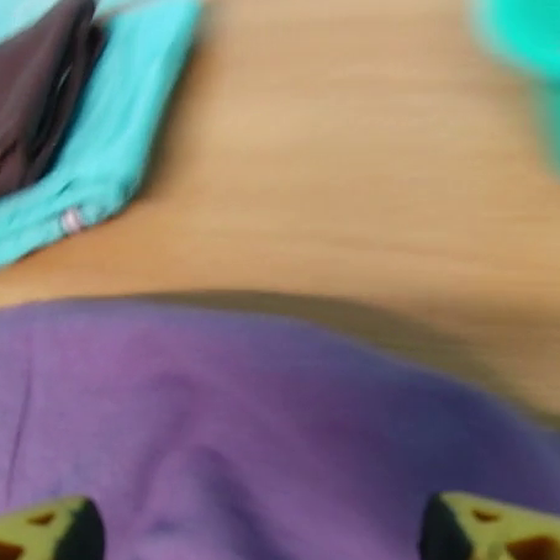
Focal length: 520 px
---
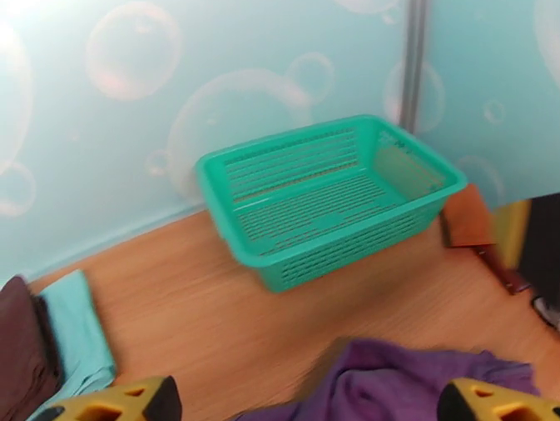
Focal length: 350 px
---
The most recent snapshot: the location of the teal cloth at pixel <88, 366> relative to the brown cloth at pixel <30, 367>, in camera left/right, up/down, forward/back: 7.5 cm right, 0.5 cm up and 4.0 cm forward
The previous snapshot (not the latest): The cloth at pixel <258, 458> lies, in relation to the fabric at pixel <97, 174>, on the right side of it in the image.
